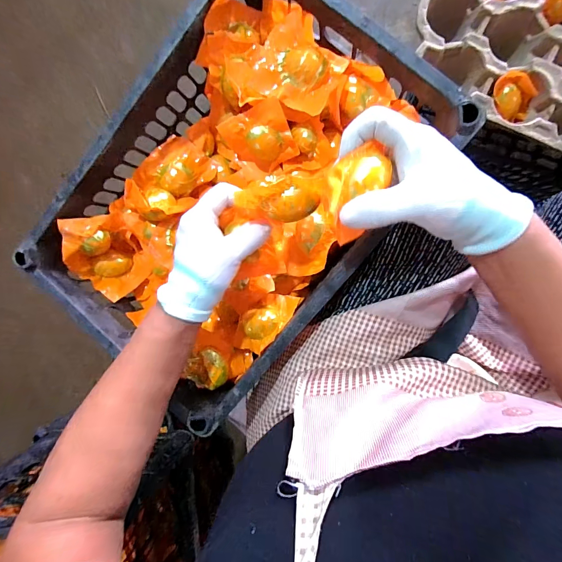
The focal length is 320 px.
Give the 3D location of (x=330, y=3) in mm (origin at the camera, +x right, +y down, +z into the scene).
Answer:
(50, -275, 296)

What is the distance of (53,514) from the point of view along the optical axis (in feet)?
0.887

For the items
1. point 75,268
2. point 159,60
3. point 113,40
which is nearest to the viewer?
point 159,60

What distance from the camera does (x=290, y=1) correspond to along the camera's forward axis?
0.343 m

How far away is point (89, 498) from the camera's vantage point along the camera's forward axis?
0.923 ft

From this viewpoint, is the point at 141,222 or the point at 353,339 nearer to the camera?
the point at 353,339

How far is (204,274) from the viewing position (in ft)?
0.947

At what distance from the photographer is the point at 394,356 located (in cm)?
33.7

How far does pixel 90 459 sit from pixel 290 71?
41.2 cm

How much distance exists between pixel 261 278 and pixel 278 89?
0.686ft

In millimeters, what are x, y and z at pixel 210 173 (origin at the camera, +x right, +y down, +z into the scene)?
(-97, -152, 444)

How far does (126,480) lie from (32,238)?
11.13 inches

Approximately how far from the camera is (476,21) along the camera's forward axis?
0.408 meters

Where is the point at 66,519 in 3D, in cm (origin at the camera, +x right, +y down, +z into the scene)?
(-16.3, 18.1, 26.9)

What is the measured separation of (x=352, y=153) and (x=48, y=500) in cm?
36.1

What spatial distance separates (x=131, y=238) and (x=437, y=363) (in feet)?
1.305

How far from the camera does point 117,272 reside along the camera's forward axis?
45.3 cm

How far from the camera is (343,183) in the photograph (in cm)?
24.5

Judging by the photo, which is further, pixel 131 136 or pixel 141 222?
pixel 141 222

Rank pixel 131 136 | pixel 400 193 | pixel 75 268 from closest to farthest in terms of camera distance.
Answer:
pixel 400 193
pixel 131 136
pixel 75 268

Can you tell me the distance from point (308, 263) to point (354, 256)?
6.2 cm

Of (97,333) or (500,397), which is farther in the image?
(97,333)

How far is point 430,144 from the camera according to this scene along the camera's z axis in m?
0.231
